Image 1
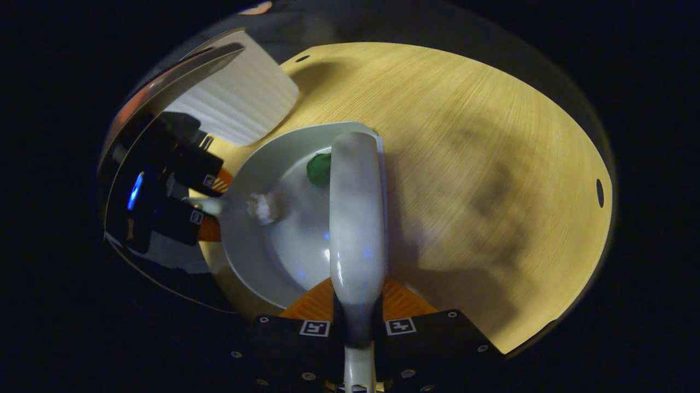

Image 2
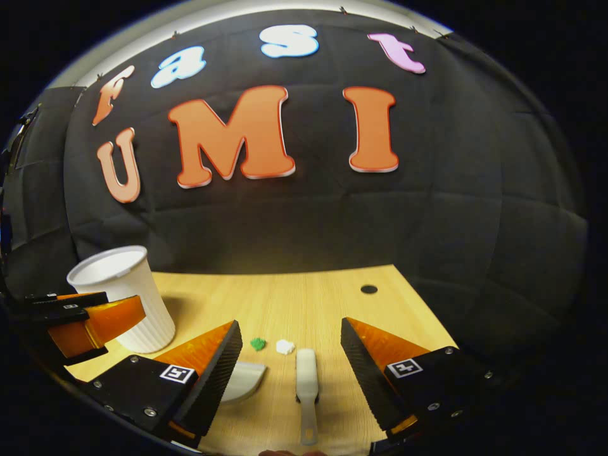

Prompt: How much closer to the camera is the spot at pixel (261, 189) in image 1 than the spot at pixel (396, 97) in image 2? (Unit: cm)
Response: 25.8 cm.

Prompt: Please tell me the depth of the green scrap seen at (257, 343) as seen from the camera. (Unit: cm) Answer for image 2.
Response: 34.6 cm.

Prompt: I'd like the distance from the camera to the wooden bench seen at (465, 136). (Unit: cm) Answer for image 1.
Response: 16.3 cm.

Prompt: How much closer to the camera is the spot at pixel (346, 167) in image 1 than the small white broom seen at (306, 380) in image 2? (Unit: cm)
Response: 10.6 cm.

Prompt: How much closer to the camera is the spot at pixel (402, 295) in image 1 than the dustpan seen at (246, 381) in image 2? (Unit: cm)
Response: 14.4 cm.

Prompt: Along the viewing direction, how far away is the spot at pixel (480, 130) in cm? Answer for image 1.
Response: 15.7 cm.

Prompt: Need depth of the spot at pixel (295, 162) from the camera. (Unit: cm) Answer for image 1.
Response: 21.8 cm.

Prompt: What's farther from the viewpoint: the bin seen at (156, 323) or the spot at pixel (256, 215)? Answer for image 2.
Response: The spot at pixel (256, 215).

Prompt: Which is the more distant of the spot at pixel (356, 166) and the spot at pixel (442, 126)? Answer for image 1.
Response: The spot at pixel (442, 126).

